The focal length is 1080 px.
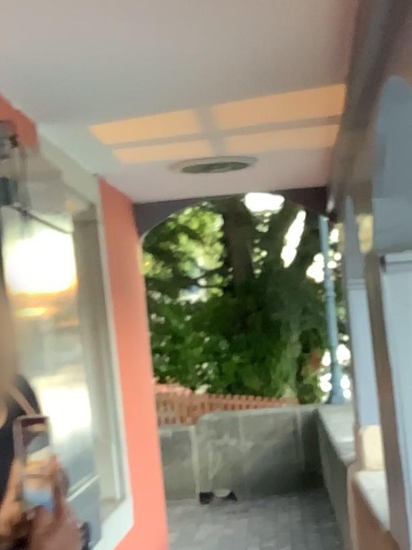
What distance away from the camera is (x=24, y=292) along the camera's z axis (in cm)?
423

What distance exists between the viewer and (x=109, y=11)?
2389 mm

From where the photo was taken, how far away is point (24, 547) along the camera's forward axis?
58.1 inches

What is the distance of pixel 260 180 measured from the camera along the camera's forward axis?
15.6 feet

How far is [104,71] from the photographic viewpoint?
9.52 ft

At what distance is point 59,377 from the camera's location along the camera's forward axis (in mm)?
4379

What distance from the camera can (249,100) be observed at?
3.45m

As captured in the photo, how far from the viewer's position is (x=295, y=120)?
3726 mm
